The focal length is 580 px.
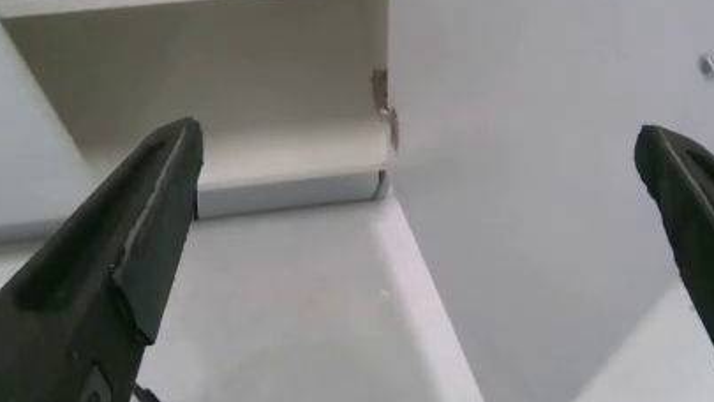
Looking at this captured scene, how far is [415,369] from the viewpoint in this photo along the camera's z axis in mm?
719

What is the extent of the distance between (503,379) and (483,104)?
258 millimetres

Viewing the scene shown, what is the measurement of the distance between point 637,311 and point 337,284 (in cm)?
52.8

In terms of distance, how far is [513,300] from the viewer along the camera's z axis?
0.447 meters

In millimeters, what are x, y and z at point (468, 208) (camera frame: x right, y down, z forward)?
(96, 7, 496)

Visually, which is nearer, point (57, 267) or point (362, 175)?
point (57, 267)

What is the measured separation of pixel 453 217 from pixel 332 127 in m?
0.282

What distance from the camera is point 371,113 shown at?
30.60 inches

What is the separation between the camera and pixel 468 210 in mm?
497

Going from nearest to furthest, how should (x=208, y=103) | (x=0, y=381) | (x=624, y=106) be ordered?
(x=0, y=381) → (x=624, y=106) → (x=208, y=103)

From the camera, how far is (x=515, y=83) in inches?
13.59

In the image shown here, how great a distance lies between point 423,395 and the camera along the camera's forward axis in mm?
701

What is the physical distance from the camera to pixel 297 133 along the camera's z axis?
0.764 m

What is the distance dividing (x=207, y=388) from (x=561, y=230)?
515 mm

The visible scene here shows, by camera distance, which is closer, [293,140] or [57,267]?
[57,267]

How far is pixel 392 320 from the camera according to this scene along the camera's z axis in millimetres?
755

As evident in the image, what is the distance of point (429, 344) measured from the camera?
2.413 ft

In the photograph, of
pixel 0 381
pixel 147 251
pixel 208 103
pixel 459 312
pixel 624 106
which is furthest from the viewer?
pixel 208 103

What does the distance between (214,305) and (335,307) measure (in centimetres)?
15.8

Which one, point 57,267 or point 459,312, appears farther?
point 459,312

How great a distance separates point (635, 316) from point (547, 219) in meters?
0.085

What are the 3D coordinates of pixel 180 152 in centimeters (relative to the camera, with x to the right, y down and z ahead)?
(-3.3, -0.9, 11.0)

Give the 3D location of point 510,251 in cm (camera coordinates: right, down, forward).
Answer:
(11.5, 3.7, 43.0)
